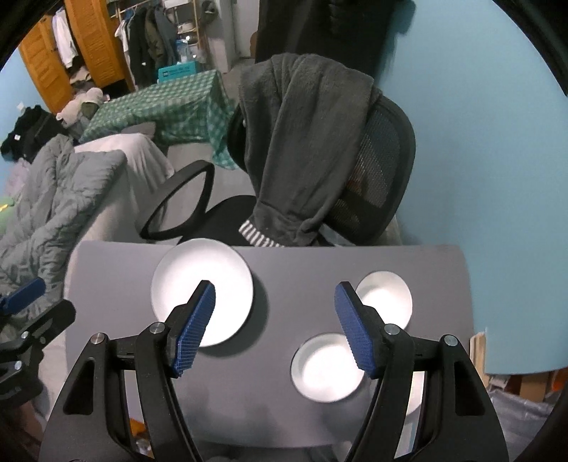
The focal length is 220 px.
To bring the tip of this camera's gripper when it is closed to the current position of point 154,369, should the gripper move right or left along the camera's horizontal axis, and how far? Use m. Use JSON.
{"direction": "left", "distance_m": 0.040}

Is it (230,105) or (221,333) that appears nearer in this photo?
(221,333)

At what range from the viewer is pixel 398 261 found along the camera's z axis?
378 mm

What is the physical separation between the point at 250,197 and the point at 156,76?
1.698 metres

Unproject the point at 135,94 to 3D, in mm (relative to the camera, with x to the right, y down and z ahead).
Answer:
(-1115, -1081, 1221)

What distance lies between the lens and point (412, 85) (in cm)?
48.2

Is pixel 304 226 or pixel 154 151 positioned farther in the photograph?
pixel 154 151

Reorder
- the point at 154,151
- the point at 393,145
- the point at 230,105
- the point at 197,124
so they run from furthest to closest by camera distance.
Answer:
the point at 230,105
the point at 197,124
the point at 154,151
the point at 393,145

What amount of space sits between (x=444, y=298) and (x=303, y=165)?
1.405ft

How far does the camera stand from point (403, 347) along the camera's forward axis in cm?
6.1

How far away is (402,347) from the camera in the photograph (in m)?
0.061

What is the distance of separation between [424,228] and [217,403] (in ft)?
2.246

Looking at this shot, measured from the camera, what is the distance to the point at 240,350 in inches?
12.42

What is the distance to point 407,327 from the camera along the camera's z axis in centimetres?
32.3

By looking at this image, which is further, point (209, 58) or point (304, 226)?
point (209, 58)

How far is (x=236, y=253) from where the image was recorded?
33.2 centimetres

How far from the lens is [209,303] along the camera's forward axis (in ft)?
0.334

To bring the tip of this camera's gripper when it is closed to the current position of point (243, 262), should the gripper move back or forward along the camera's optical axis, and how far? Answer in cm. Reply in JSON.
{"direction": "forward", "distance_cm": 19.9}

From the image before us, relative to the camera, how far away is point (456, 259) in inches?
14.64

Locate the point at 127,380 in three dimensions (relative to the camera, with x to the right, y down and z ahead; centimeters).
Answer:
(-28.2, 28.7, 27.1)

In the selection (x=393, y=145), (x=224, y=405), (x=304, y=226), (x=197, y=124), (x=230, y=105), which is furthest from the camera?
(x=230, y=105)

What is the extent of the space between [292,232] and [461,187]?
476 mm

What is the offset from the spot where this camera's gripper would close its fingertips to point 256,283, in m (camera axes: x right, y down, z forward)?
(-0.033, 0.054, 0.234)

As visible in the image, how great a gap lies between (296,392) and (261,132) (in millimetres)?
523

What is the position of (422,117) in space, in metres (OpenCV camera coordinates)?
(0.443, -0.338, 0.482)

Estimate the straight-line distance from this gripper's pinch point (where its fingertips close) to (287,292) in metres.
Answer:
0.239

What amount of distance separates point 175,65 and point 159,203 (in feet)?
5.130
